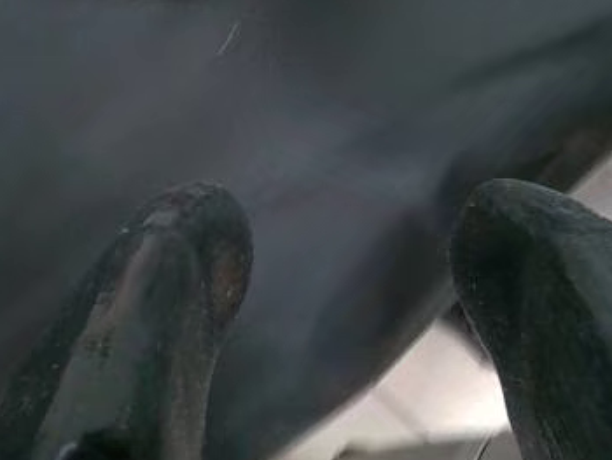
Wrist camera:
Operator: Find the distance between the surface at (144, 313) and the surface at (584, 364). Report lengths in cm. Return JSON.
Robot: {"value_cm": 4.1}
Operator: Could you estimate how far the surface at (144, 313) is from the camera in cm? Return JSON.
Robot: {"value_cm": 6.8}
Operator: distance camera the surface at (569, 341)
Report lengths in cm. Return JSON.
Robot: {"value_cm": 6.9}
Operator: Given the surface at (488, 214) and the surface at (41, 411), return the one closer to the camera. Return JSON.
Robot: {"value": "surface at (41, 411)"}
